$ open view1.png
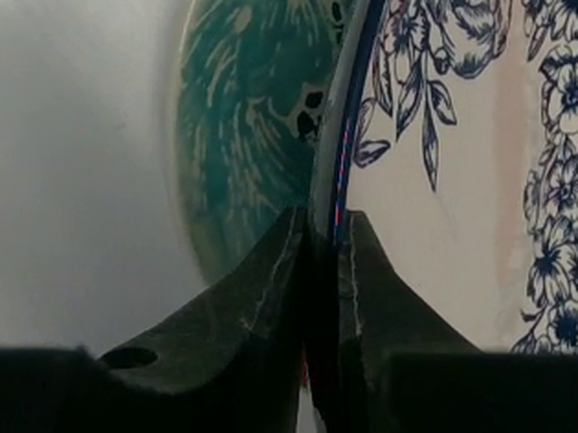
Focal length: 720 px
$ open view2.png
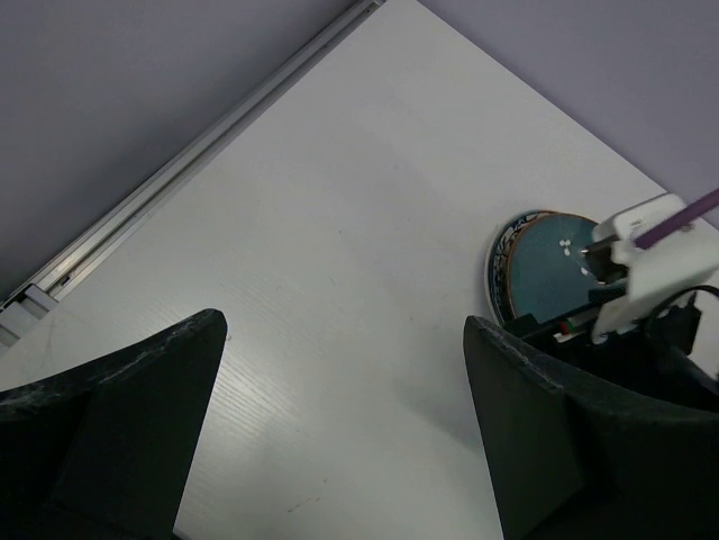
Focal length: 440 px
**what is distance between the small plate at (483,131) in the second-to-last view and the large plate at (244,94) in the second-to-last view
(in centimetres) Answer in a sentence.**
The 3D distance between the small plate at (483,131) in the second-to-last view and the large plate at (244,94) in the second-to-last view comes to 7.4 cm.

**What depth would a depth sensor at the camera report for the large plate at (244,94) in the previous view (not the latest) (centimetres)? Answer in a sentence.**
The large plate at (244,94) in the previous view (not the latest) has a depth from the camera of 22.2 cm.

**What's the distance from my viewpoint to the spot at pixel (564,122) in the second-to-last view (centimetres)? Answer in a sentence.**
The z-distance from the camera to the spot at pixel (564,122) in the second-to-last view is 22.7 cm.

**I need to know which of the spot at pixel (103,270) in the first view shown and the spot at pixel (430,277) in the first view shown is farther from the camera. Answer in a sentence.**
Of the spot at pixel (103,270) in the first view shown and the spot at pixel (430,277) in the first view shown, the one sitting further away is the spot at pixel (103,270) in the first view shown.

